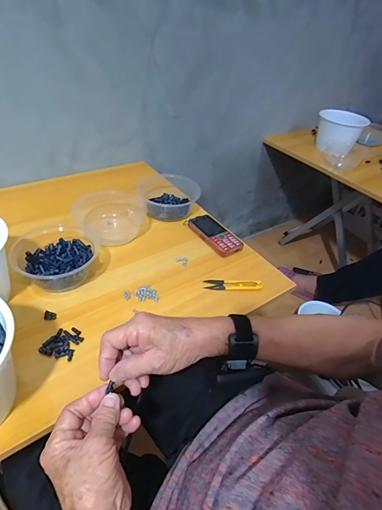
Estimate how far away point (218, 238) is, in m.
0.65
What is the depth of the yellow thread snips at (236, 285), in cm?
55.9
